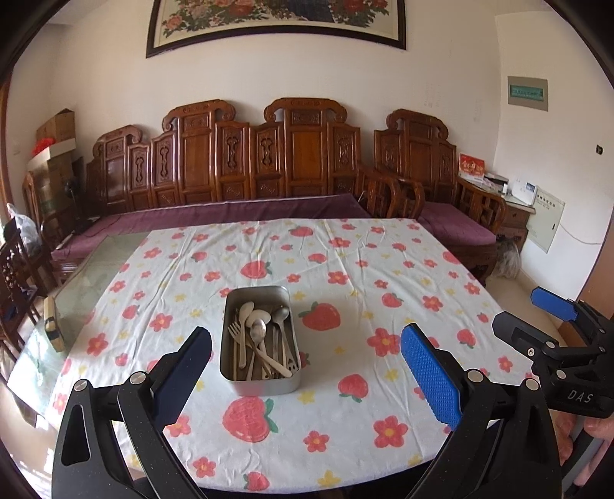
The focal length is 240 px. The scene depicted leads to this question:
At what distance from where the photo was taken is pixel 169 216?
47.47 inches

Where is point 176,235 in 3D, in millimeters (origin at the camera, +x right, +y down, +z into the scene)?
(-473, -93, 765)

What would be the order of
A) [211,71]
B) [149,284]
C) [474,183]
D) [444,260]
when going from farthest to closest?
[474,183] > [211,71] > [444,260] > [149,284]

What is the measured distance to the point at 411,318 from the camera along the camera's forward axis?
469mm

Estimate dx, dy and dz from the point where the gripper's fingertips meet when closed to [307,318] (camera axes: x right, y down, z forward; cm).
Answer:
(0.2, 8.0, 34.1)

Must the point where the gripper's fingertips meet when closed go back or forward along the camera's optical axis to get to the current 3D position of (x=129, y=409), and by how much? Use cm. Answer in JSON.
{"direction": "back", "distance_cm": 8.3}

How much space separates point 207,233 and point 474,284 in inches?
34.78

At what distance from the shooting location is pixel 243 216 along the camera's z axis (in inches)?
46.56

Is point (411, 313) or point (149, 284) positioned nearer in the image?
point (411, 313)

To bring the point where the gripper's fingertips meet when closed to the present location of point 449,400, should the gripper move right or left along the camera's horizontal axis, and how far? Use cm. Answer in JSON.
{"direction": "right", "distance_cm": 5.2}

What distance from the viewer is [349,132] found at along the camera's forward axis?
133.3cm

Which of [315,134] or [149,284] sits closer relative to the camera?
[149,284]

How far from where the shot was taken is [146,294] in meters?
0.50

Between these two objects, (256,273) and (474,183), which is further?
(474,183)

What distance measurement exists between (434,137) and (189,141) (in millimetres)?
1698

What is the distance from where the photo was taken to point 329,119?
1296mm

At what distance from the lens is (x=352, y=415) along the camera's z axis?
29.7 centimetres

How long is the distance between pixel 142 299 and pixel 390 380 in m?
0.58

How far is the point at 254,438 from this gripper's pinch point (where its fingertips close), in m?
0.27

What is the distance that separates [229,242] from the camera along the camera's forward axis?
0.72 metres

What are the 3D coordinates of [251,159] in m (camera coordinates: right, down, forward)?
(-0.338, -0.630, 1.340)

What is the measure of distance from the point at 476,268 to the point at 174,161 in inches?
79.85

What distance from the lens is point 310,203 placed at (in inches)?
52.12

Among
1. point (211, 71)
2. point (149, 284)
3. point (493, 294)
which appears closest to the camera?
point (149, 284)

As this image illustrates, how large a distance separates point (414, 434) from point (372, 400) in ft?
0.30

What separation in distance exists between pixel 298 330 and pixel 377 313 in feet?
0.57

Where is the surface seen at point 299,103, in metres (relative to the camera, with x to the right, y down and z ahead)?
(-0.042, -0.982, 1.229)
